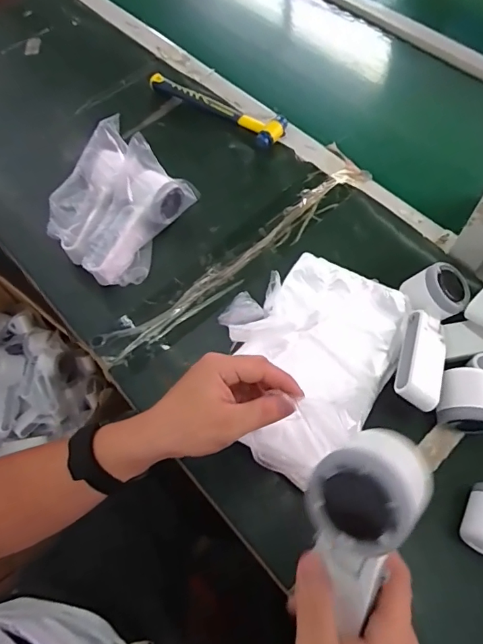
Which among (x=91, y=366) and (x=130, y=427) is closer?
(x=130, y=427)

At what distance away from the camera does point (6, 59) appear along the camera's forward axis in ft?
2.720

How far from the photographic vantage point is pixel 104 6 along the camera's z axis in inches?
34.22

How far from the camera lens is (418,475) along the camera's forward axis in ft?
0.864

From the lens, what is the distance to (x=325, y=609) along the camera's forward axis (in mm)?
277

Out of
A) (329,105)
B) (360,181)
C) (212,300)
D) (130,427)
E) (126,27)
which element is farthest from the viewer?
(329,105)

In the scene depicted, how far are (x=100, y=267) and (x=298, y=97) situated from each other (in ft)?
4.283

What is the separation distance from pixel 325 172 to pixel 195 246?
221 millimetres

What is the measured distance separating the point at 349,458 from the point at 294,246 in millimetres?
381

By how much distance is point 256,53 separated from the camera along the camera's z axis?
1498 millimetres

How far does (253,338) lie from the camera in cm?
47.7

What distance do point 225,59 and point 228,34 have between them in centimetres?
8.1

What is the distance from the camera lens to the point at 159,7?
1381 millimetres

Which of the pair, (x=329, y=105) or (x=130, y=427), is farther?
(x=329, y=105)

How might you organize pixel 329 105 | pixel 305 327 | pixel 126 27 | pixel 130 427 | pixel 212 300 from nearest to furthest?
pixel 130 427
pixel 305 327
pixel 212 300
pixel 126 27
pixel 329 105

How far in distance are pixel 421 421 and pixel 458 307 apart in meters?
0.129

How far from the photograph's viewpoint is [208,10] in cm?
137.4

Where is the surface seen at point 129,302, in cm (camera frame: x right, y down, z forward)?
(-14.2, -2.4, 58.0)

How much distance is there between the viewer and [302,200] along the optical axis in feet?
2.070

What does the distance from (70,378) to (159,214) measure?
1.685ft

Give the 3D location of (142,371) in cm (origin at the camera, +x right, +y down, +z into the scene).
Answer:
(-11.5, 5.7, 53.2)

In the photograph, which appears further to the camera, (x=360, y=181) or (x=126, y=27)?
(x=126, y=27)

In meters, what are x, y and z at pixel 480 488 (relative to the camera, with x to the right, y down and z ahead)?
(0.221, 0.154, 0.425)
